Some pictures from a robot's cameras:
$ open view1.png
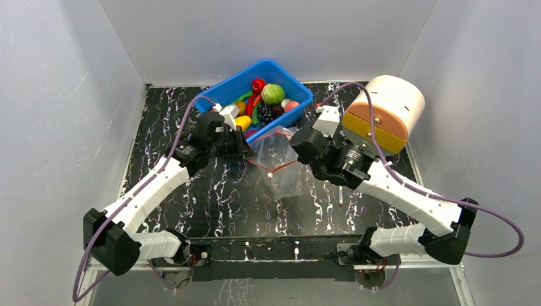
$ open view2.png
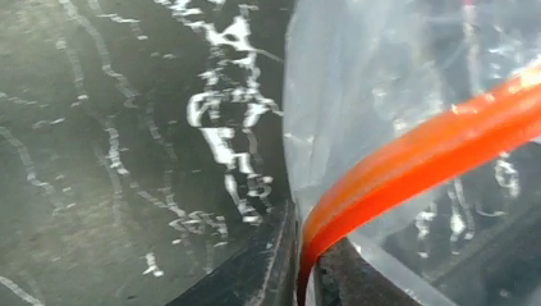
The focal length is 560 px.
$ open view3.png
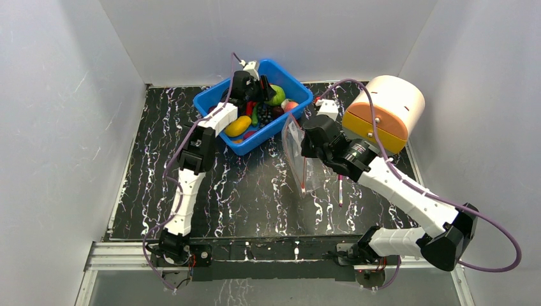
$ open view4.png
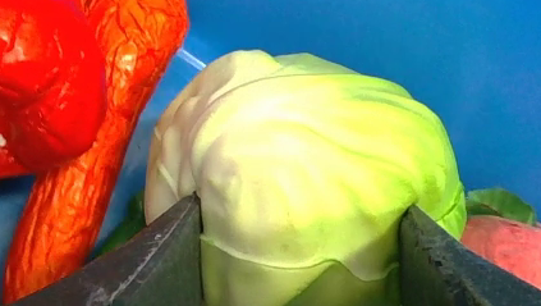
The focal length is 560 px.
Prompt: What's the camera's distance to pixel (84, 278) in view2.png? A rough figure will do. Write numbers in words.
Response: three hundred sixteen millimetres

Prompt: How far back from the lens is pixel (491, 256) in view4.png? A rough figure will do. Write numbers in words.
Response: one hundred eighty-nine millimetres

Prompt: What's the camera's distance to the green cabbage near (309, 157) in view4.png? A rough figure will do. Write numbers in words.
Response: one hundred thirty-two millimetres

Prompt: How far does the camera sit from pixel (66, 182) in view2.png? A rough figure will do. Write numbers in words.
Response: three hundred eight millimetres

